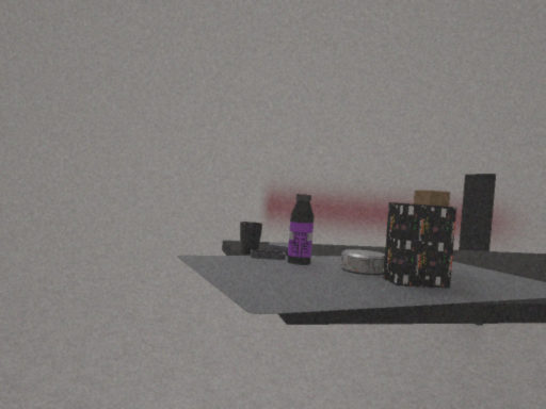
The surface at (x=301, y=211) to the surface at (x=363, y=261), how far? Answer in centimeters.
15.2 centimeters.
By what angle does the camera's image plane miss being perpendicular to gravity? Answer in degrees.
88°.
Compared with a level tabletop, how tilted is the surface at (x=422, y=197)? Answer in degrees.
90°.
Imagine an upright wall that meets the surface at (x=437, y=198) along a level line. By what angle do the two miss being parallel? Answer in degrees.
0°.
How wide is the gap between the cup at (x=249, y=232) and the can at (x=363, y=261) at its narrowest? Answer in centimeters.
19.6 centimeters.
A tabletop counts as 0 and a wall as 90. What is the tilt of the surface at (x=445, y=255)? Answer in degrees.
90°.
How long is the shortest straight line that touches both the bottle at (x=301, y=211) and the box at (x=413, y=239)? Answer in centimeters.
15.1 centimeters.
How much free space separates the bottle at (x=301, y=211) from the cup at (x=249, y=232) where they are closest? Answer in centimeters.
9.2 centimeters.
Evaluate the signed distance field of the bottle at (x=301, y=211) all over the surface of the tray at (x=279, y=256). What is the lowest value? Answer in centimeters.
1.4 centimeters.
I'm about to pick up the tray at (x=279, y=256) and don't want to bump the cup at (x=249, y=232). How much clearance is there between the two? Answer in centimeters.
1.3 centimeters.
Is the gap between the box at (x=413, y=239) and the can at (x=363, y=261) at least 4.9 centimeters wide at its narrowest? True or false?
False.
